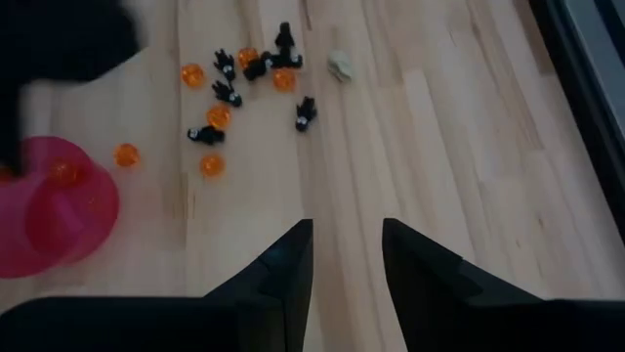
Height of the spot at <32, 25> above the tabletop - 19.0 cm
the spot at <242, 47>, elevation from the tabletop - 0.0 cm
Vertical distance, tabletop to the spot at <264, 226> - 0.0 cm
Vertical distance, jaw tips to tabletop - 18.4 cm
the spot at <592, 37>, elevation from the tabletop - 1.6 cm
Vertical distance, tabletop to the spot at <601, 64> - 1.6 cm
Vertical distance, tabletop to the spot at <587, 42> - 1.6 cm
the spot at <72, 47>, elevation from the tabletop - 18.5 cm
